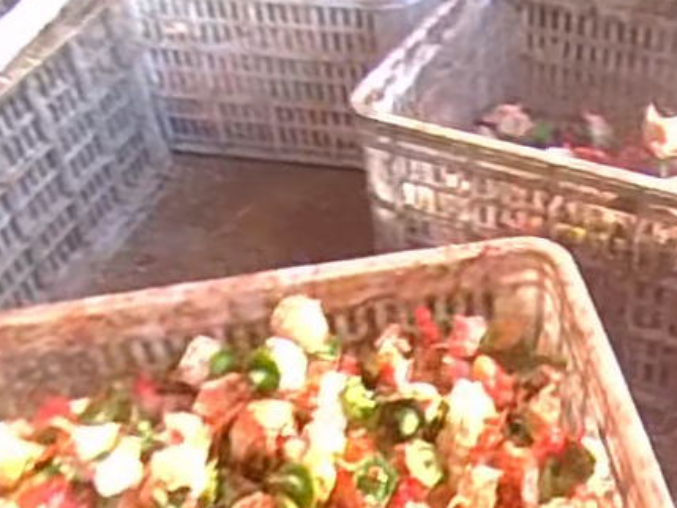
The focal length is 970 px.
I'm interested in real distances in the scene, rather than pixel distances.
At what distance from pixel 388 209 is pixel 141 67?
48.4 centimetres

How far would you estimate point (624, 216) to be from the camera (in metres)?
0.84

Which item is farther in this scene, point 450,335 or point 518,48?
point 518,48

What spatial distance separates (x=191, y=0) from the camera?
1.20 meters

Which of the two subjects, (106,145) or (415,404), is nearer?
(415,404)

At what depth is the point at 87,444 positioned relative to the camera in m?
0.73

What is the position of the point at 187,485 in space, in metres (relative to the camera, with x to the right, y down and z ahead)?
(-0.098, 0.152, 0.656)

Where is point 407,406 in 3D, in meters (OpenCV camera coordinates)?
(0.048, 0.105, 0.668)

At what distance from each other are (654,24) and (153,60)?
639 millimetres

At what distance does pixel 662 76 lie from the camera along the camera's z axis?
3.623 feet

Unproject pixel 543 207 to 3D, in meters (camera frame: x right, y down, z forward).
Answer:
(0.191, -0.043, 0.888)

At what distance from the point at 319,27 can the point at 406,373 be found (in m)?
0.57

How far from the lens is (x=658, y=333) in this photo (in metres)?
0.91

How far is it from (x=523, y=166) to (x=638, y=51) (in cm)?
34.3

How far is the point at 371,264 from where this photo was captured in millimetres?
752

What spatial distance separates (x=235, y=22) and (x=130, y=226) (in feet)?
0.95

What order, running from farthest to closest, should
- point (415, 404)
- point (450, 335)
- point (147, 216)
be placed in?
point (147, 216) → point (450, 335) → point (415, 404)

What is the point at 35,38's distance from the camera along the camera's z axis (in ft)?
3.52

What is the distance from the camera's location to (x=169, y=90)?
1314mm

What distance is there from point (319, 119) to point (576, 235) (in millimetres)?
493

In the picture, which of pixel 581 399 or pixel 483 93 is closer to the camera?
pixel 581 399

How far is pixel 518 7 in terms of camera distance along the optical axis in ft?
3.67

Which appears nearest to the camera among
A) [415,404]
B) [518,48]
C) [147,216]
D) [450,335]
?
[415,404]
